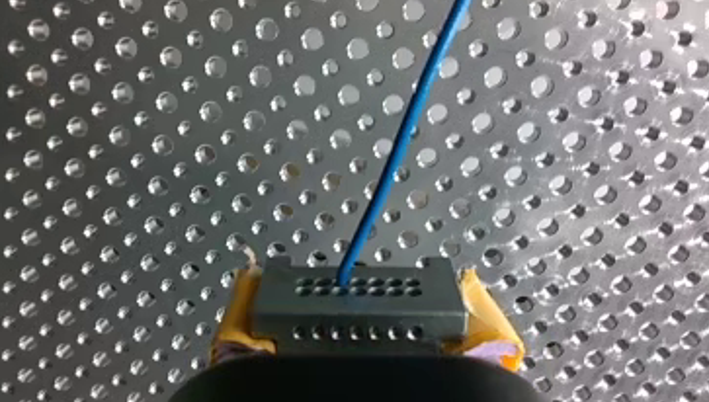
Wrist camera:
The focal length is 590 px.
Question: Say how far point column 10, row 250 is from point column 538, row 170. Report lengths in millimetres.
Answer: It comes to 258 millimetres.

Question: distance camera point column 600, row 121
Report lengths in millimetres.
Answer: It's 259 millimetres away.

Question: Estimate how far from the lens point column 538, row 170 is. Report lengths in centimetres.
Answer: 26.3 centimetres or so.

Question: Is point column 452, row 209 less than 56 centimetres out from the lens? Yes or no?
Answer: yes

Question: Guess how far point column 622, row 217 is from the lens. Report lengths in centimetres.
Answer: The camera is 27.0 centimetres from point column 622, row 217.

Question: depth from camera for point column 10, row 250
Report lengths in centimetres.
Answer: Depth: 29.3 centimetres.

